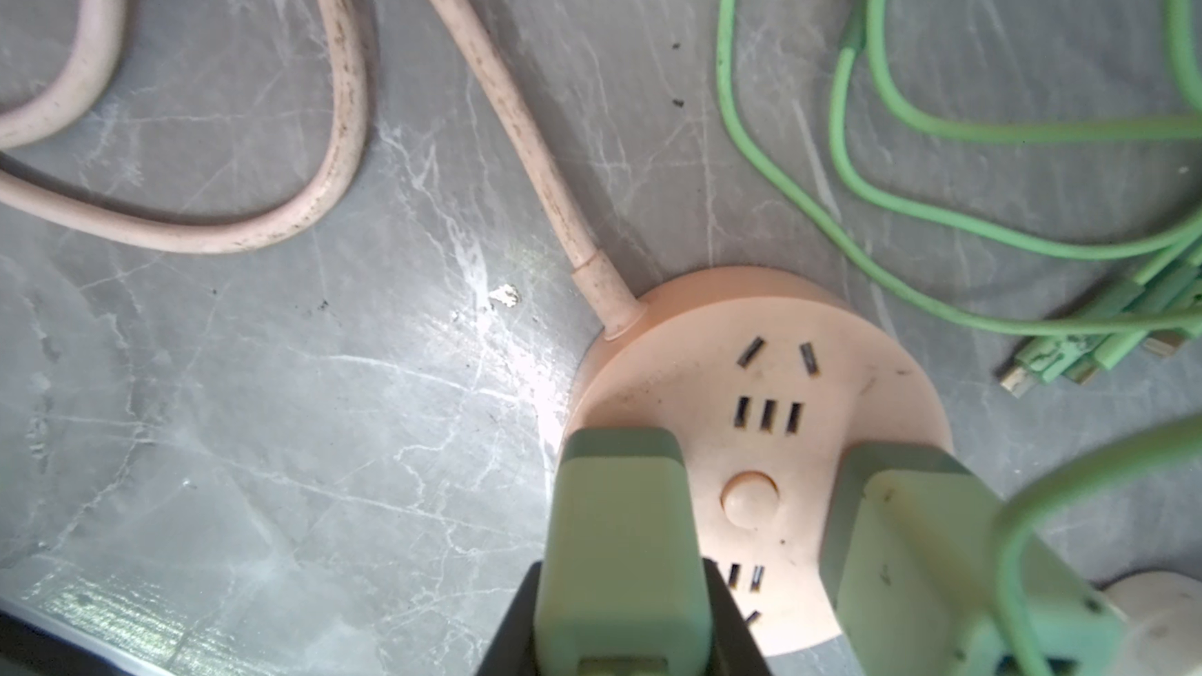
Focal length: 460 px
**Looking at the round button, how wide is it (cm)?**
1.3

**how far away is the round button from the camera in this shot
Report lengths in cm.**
10.9

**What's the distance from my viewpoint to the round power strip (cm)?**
10.6

